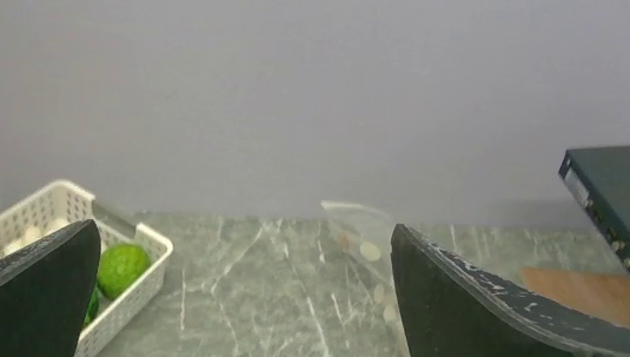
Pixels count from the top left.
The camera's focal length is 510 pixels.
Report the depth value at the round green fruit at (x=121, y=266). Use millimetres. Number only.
624
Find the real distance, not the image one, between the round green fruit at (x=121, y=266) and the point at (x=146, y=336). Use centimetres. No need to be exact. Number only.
10
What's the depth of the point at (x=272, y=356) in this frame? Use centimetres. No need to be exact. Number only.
66
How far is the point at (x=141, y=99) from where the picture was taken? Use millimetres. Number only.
684
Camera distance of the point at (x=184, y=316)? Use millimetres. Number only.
674
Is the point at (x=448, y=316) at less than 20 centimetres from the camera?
Yep
